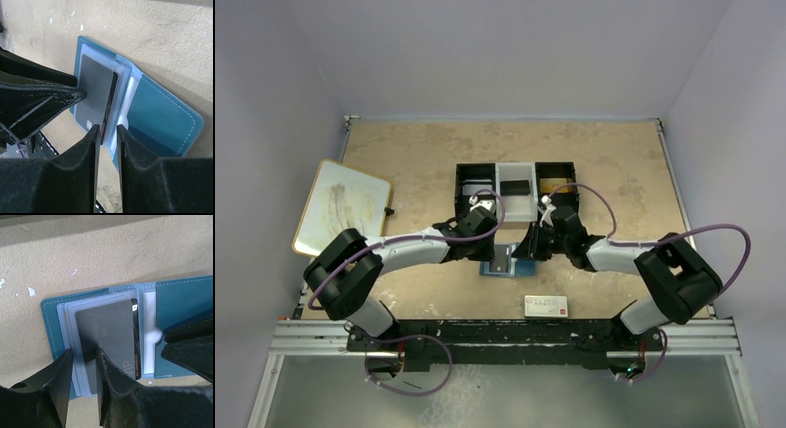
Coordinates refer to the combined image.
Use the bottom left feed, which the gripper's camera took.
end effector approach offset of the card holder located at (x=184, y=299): 3.8 centimetres
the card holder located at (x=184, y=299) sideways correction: 9.1 centimetres to the right
